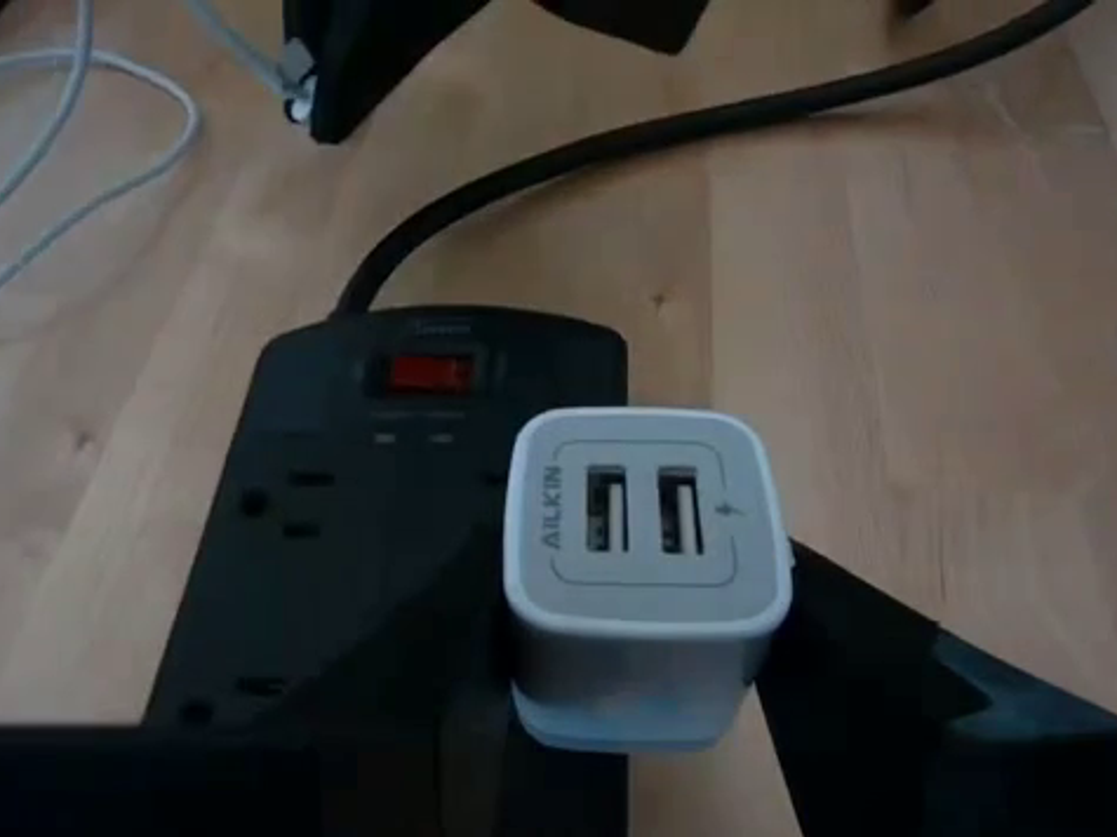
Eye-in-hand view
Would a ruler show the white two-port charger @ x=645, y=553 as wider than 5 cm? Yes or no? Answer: No.
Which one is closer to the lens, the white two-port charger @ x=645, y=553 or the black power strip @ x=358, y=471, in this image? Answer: The white two-port charger.
